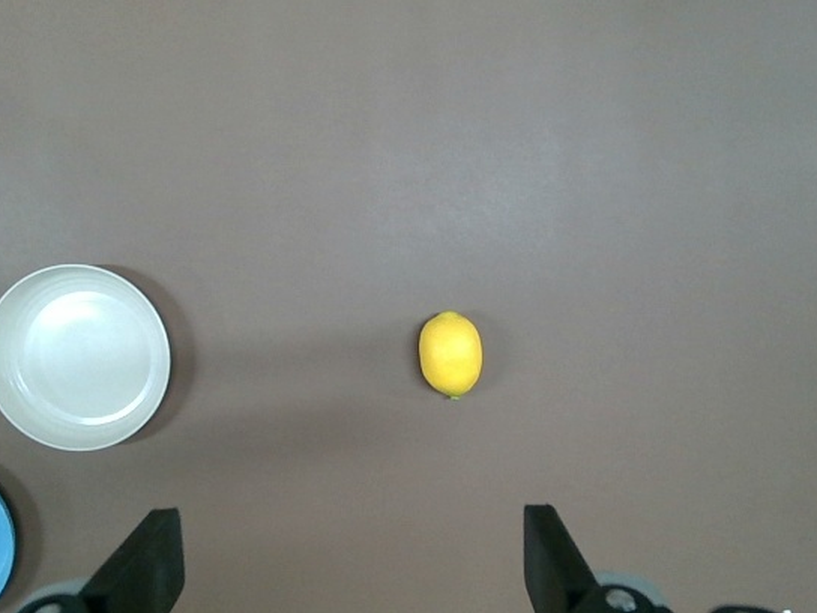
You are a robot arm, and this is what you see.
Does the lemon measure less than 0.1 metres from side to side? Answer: Yes.
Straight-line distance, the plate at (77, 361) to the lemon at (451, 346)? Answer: 0.399 metres.
